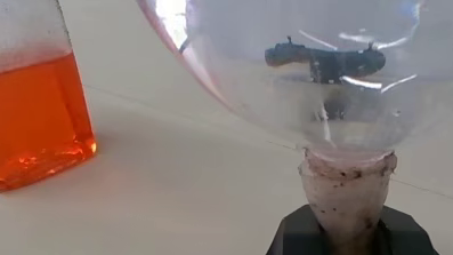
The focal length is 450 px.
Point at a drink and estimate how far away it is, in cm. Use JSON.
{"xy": [18, 121], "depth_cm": 20.2}
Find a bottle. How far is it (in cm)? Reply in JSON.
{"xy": [8, 79], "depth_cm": 19.3}
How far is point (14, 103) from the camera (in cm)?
19.9
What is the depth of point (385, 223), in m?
0.081
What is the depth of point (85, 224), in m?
0.192
